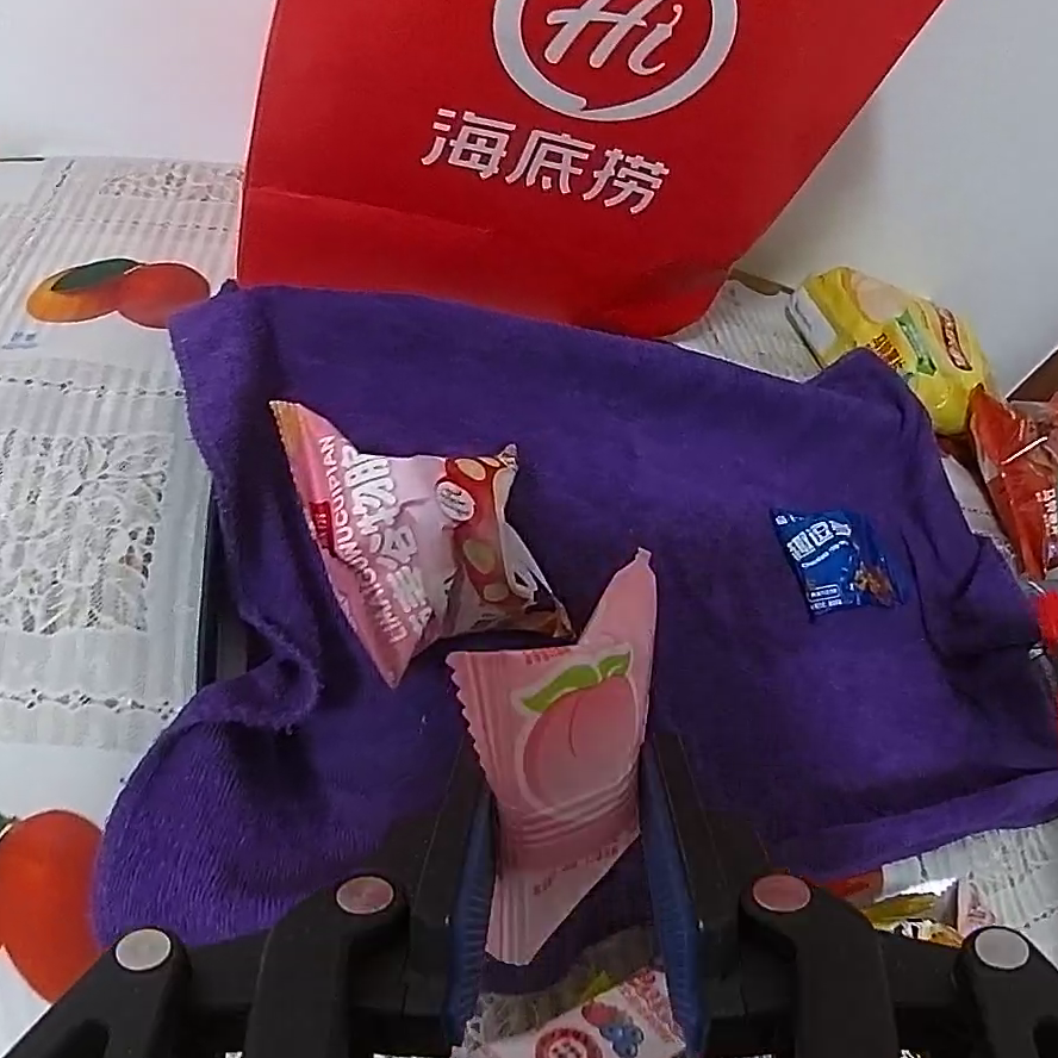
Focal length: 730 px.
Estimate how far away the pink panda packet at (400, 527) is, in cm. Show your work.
Actual size ≈ 5.0 cm
Edge pixels: (319, 553), (508, 493)
Size in pixels = √((508 - 319)² + (553 - 493)²) = 198 px
Depth = focal length × actual size / size in pixels = 730 × 5.0 / 198 = 18.4 cm
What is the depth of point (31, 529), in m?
0.18
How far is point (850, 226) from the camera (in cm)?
43.5
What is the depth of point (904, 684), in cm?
29.1
